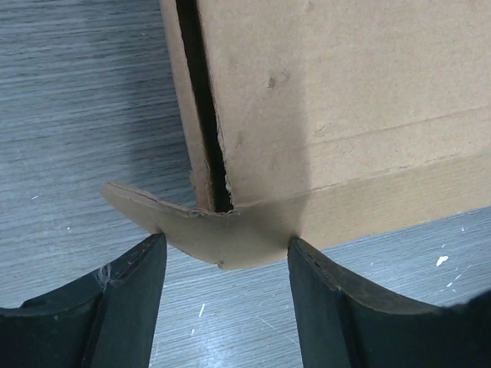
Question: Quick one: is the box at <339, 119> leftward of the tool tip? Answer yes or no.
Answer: No

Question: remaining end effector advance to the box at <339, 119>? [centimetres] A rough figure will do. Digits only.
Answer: 1

